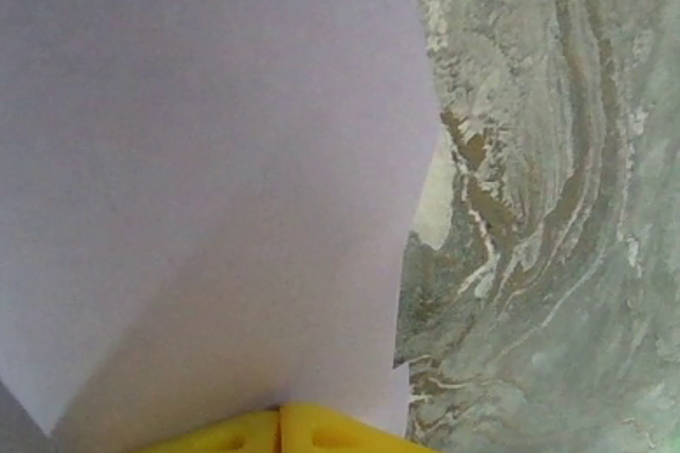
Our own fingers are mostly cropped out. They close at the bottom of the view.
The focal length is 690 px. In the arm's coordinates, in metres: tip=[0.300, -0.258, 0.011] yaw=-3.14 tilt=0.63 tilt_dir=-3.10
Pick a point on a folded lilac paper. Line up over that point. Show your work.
Folded lilac paper: at (76, 77)
Where the gripper would land: (268, 441)
Gap right in the picture ≈ -0.021 m
Gap up in the picture ≈ 0.055 m
Picture right, in the arm's axes = (cos(yaw), sin(yaw)) = (cos(-3.14), sin(-3.14)) = (-1.000, -0.002)
Picture up, in the arm's axes = (-sin(yaw), cos(yaw)) = (0.002, -1.000)
Move = gap right * picture right + gap up * picture up = -0.021 * (-1.000, -0.002) + 0.055 * (0.002, -1.000) = (0.021, -0.055) m
Target = tip + move = (0.300, -0.258) + (0.021, -0.055) = (0.321, -0.313) m
Length of the move = sqrt(0.021^2 + (-0.055)^2) = 0.059 m
Lined up before the move (within 0.02 m)? 0.059 >= 0.02, so no
